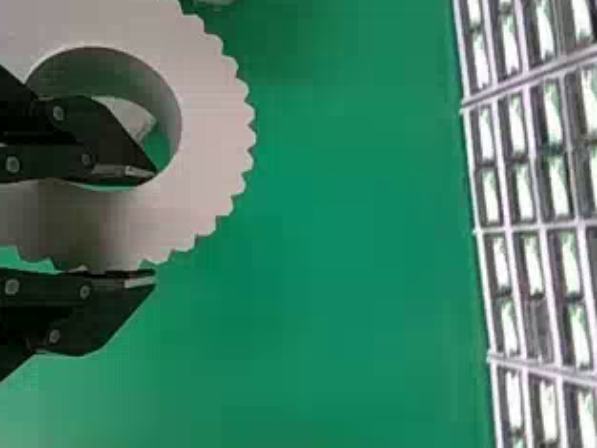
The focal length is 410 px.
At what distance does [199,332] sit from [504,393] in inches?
15.54

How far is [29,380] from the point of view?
0.29m

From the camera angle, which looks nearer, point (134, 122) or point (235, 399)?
point (134, 122)

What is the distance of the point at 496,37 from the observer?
19.09 inches

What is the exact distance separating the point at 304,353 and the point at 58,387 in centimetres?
20.1

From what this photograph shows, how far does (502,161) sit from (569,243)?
12.3 cm

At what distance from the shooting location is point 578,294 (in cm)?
41.9

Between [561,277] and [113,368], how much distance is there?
447 millimetres

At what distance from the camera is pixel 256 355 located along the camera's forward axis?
0.37 meters

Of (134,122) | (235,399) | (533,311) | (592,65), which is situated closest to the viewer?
(134,122)

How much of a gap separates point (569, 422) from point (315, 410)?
289 millimetres

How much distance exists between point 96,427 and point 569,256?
46.9 cm

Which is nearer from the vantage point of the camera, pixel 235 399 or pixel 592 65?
pixel 235 399

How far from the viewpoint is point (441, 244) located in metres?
0.50

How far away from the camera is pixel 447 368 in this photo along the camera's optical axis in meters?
0.48

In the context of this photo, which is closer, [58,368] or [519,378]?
[58,368]

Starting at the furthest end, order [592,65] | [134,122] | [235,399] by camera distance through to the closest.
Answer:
[592,65] → [235,399] → [134,122]

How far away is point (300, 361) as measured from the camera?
0.39 m

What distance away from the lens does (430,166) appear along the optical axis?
502mm

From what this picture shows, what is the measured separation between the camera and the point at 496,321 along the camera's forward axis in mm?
507

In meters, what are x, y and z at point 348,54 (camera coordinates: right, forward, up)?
(0.056, 0.457, 0.189)

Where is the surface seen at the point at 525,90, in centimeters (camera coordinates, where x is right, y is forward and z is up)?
(26.0, 45.5, 15.3)

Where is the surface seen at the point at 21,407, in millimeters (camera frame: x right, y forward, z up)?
(-189, 290, -126)
